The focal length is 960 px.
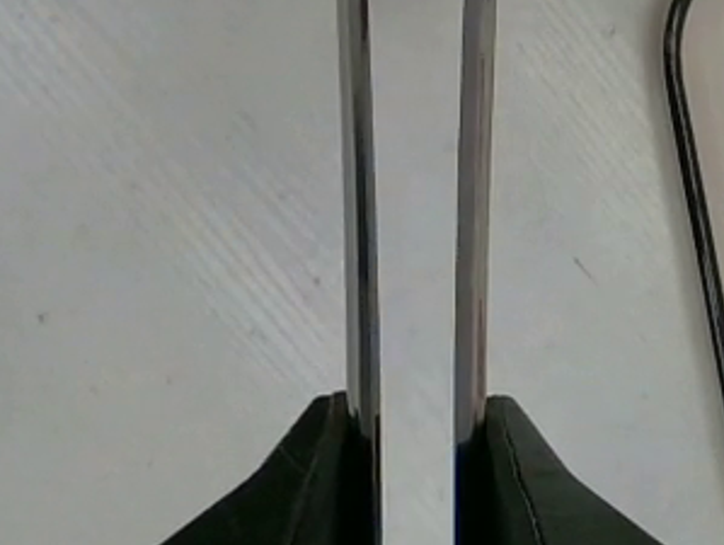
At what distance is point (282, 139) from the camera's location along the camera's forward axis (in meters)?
0.33

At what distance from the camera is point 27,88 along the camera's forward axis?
33.7 cm

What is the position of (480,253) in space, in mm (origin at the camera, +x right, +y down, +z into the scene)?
(42, -7, 335)

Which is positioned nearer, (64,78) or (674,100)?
(674,100)

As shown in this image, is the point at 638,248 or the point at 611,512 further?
the point at 638,248

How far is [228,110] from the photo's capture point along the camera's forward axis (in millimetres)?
333

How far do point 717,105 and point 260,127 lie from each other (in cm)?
15.7

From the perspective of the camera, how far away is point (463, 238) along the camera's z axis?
1.097 ft

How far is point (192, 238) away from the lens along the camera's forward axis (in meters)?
0.34

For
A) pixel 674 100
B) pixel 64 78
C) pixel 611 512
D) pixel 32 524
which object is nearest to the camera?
pixel 611 512

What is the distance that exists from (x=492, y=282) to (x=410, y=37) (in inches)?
3.52

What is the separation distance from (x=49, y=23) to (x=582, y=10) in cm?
18.2

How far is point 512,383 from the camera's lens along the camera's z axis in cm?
34.3

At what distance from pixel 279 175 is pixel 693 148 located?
14.2 cm

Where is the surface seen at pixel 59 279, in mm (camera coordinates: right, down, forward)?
(-108, 3, 349)

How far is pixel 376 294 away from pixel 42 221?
121mm

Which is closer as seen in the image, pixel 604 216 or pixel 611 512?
pixel 611 512

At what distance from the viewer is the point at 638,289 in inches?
13.10

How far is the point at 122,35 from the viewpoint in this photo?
330mm

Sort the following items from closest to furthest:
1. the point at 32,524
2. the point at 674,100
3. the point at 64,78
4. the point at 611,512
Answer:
the point at 611,512 < the point at 674,100 < the point at 64,78 < the point at 32,524

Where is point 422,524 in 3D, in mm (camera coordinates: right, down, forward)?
(23, 94, 357)

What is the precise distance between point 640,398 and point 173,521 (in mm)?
180

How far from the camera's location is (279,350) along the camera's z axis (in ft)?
1.14
